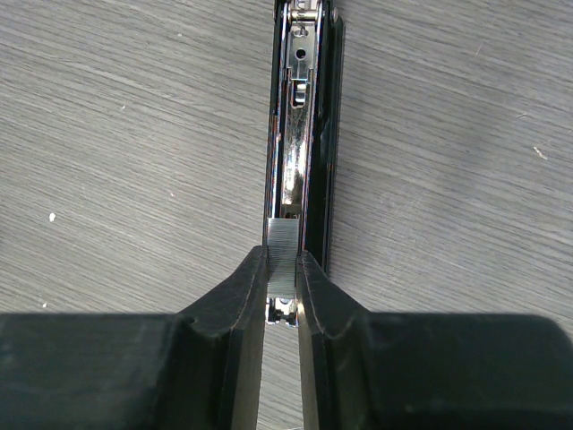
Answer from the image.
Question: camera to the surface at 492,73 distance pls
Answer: 155 millimetres

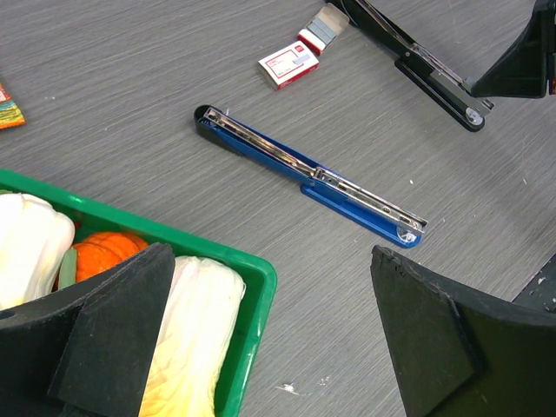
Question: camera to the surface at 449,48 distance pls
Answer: 512 millimetres

